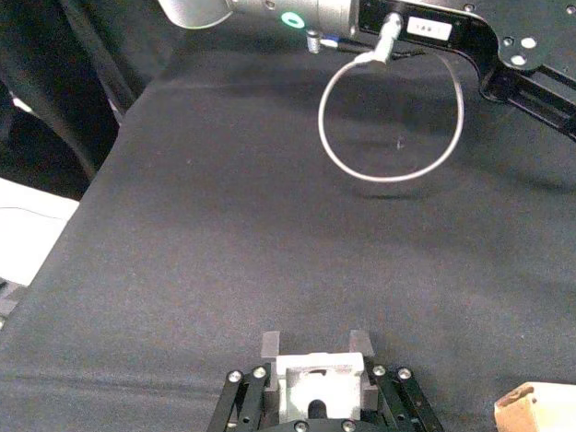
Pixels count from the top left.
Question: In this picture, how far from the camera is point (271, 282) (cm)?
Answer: 21.7

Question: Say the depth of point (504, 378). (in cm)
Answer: 17.4

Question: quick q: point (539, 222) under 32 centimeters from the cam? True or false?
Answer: True.

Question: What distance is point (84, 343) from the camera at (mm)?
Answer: 203

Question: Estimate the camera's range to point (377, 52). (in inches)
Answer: 6.9

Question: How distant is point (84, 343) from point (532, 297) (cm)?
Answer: 25.1

